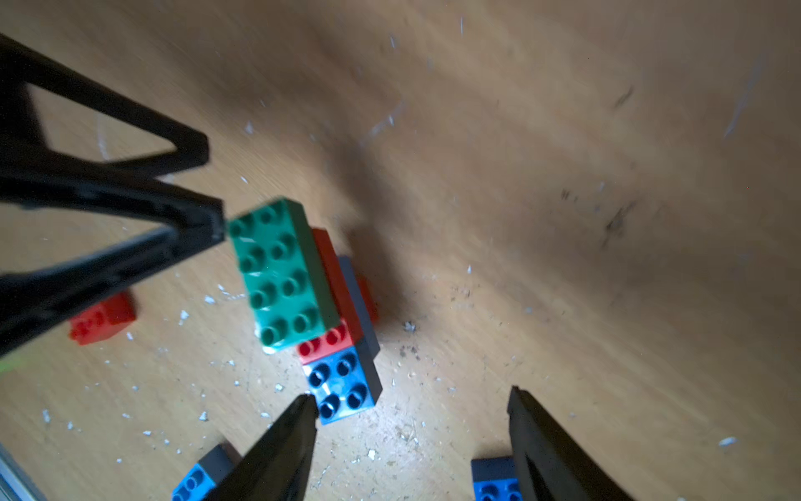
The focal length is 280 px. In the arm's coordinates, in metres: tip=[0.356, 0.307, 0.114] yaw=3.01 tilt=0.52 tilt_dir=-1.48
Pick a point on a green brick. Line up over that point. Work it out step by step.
Green brick: pixel (282, 273)
Spot straight below the gripper: (422, 333)
Offset right in the picture ≈ -0.060 m
Offset up in the picture ≈ 0.040 m
Picture right, in the arm's axes = (cos(yaw), sin(yaw)) = (cos(3.01), sin(3.01)) = (-0.991, 0.131)
Picture up, in the arm's axes = (-sin(yaw), cos(yaw)) = (-0.131, -0.991)
Move = offset right * picture right + offset up * picture up = -0.060 * (-0.991, 0.131) + 0.040 * (-0.131, -0.991) = (0.054, -0.048) m
Goal = tip + move = (0.356, 0.307) + (0.054, -0.048) = (0.410, 0.259) m
Distance to move = sqrt(0.054^2 + (-0.048)^2) = 0.072 m
Lined up already (within 0.02 m)? 0.072 >= 0.02, so no
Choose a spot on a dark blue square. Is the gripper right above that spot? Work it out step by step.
Dark blue square: pixel (341, 384)
Spot straight below the gripper: (422, 333)
Offset right in the picture ≈ -0.039 m
Offset up in the picture ≈ -0.013 m
Picture right, in the arm's axes = (cos(yaw), sin(yaw)) = (cos(3.01), sin(3.01)) = (-0.991, 0.131)
Picture up, in the arm's axes = (-sin(yaw), cos(yaw)) = (-0.131, -0.991)
Move = offset right * picture right + offset up * picture up = -0.039 * (-0.991, 0.131) + (-0.013) * (-0.131, -0.991) = (0.040, 0.008) m
Goal = tip + move = (0.356, 0.307) + (0.040, 0.008) = (0.396, 0.315) m
Distance to move = sqrt(0.040^2 + 0.008^2) = 0.041 m
Lined up (within 0.02 m)? 0.041 >= 0.02, so no
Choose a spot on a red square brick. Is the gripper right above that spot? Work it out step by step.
Red square brick: pixel (102, 319)
Spot straight below the gripper: (422, 333)
Offset right in the picture ≈ -0.247 m
Offset up in the picture ≈ 0.003 m
Picture right, in the arm's axes = (cos(yaw), sin(yaw)) = (cos(3.01), sin(3.01)) = (-0.991, 0.131)
Picture up, in the arm's axes = (-sin(yaw), cos(yaw)) = (-0.131, -0.991)
Move = offset right * picture right + offset up * picture up = -0.247 * (-0.991, 0.131) + 0.003 * (-0.131, -0.991) = (0.244, -0.035) m
Goal = tip + move = (0.356, 0.307) + (0.244, -0.035) = (0.600, 0.272) m
Distance to move = sqrt(0.244^2 + (-0.035)^2) = 0.246 m
Lined up (within 0.02 m)? 0.246 >= 0.02, so no
